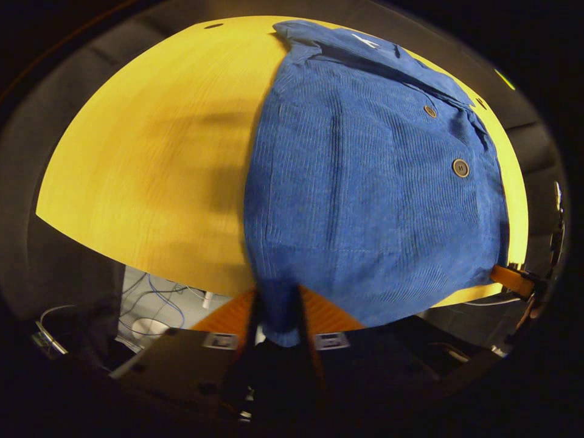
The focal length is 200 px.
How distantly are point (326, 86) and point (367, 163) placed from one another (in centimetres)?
11.4

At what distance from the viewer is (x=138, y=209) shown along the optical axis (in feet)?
0.480

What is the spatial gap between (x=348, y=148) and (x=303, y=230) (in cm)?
9.0

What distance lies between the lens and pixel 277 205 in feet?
0.485

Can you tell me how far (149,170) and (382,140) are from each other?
23.3cm

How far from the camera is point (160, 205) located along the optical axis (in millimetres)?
150

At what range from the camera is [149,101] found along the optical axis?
0.156 metres

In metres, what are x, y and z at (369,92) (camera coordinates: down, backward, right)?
(-0.171, -0.171, 0.096)

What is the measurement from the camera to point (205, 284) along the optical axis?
5.87 inches

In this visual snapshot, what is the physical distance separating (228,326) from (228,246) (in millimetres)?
82

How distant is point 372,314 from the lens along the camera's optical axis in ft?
0.498

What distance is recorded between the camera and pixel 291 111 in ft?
0.522

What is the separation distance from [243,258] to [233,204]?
53mm

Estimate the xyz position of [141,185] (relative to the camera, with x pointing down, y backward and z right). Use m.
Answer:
(-0.039, -0.148, -0.148)

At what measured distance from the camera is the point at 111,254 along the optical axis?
13.7 centimetres

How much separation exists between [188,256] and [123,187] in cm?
11.6

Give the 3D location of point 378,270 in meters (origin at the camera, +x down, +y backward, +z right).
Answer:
(0.049, -0.150, 0.075)

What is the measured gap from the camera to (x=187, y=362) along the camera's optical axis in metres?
0.047
